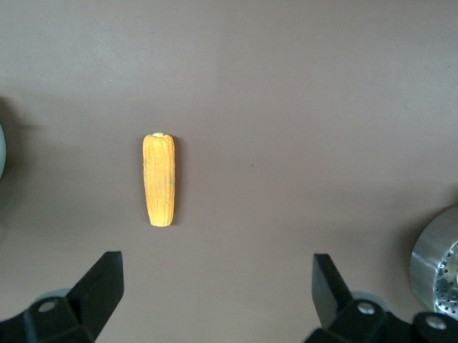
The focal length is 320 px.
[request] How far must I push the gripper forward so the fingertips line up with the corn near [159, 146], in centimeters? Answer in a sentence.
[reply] The approach depth from the fingertips to the corn near [159, 146] is about 35.4 cm.
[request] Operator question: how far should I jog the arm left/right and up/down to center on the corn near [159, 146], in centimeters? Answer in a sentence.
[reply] To point right at the corn near [159, 146], I need to shift 11.7 cm to the left and 1.5 cm up.
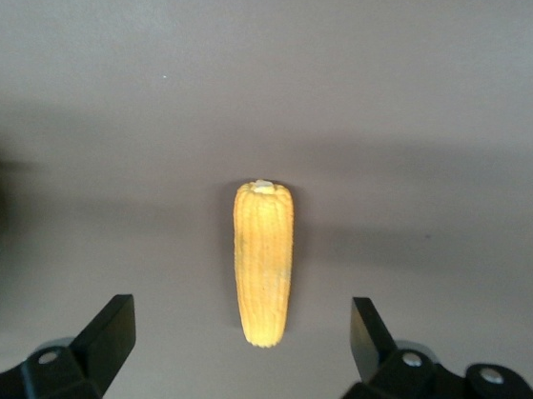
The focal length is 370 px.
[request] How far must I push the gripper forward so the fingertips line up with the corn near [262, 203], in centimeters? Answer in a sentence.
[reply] The approach depth from the fingertips to the corn near [262, 203] is about 13.6 cm.
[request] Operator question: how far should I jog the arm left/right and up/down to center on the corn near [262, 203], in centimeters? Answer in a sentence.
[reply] To point right at the corn near [262, 203], I need to shift 0.6 cm to the right and 1.9 cm up.
